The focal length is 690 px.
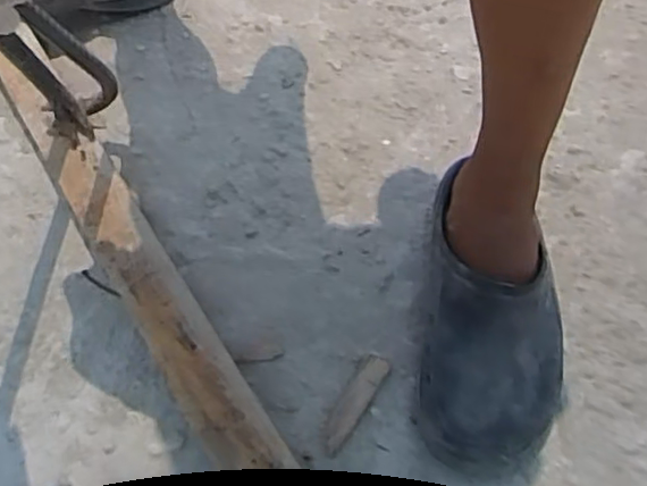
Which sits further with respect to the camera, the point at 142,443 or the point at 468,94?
the point at 468,94

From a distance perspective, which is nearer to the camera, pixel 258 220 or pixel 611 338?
pixel 611 338

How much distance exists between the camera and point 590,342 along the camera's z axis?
60.1 cm

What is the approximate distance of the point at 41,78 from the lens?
0.63 metres

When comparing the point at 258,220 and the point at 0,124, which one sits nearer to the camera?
the point at 258,220

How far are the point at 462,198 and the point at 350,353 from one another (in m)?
0.17

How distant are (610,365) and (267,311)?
0.996 feet

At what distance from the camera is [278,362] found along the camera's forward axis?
2.012 ft

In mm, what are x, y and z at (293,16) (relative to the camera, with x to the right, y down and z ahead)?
(-35, -261, 794)

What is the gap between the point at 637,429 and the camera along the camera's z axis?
566 mm

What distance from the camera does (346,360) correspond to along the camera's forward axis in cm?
60.7

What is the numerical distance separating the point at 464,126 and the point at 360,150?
109mm

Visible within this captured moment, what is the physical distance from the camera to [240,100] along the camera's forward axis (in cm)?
73.8

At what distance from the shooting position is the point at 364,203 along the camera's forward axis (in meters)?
0.68

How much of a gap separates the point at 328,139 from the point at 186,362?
0.916ft

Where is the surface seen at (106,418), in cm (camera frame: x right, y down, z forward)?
(-18.8, 15.1, 59.6)

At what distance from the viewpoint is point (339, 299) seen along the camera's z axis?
24.95 inches

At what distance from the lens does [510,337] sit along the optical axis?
550 mm

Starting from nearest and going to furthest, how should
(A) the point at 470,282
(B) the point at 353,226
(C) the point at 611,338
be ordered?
1. (A) the point at 470,282
2. (C) the point at 611,338
3. (B) the point at 353,226

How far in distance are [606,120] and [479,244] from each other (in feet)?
0.86

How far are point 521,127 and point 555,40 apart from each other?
0.07 metres

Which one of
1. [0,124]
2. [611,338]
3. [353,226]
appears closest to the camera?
[611,338]

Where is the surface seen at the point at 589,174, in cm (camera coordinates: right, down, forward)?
(26.1, -6.7, 67.5)
